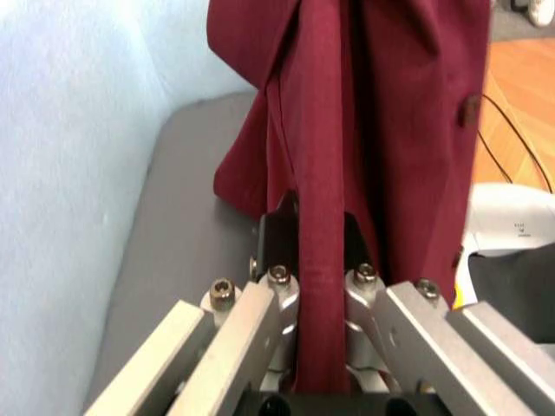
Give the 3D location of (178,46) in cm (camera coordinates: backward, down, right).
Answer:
(-68.7, -30.1, -23.7)

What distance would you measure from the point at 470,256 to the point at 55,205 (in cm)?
88.8

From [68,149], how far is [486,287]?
90.6 cm

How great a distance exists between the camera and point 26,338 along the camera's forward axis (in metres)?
0.38

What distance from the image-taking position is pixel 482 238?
0.74 meters

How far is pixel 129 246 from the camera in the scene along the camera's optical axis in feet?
1.90

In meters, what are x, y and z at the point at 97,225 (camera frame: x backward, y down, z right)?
(-0.510, 0.021, -0.323)

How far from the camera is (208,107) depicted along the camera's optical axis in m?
0.76

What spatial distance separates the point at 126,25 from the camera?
61.1 centimetres

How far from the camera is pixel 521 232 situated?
2.432 feet

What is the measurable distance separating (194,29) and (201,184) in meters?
0.28

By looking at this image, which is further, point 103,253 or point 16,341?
point 103,253

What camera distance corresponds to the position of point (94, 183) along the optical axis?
0.51 metres

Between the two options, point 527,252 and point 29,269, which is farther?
point 527,252

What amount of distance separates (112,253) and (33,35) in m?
0.29

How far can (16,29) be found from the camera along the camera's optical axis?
39.6 cm

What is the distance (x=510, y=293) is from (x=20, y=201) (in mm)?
970

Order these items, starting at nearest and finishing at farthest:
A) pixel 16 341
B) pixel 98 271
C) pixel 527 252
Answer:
pixel 16 341
pixel 98 271
pixel 527 252

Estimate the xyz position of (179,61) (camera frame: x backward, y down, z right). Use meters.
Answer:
(-0.714, -0.283, -0.242)

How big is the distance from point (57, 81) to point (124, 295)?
0.967 feet

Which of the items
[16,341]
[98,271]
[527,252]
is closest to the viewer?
[16,341]

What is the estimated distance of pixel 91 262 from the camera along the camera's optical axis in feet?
1.62
